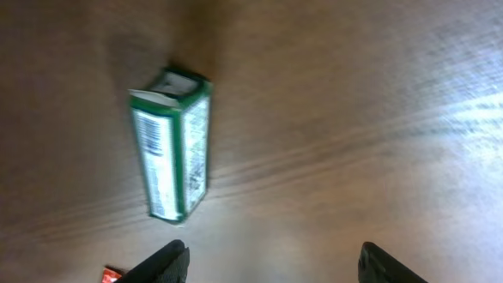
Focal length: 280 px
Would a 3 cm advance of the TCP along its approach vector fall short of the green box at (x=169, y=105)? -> yes
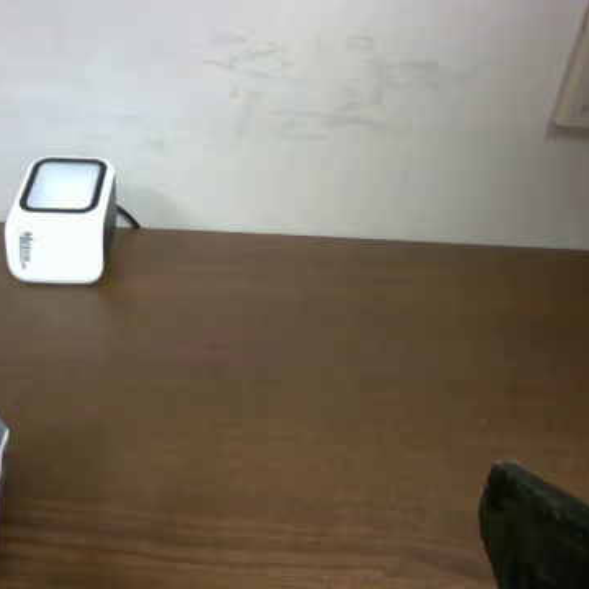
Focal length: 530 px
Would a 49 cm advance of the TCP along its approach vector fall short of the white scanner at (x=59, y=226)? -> no
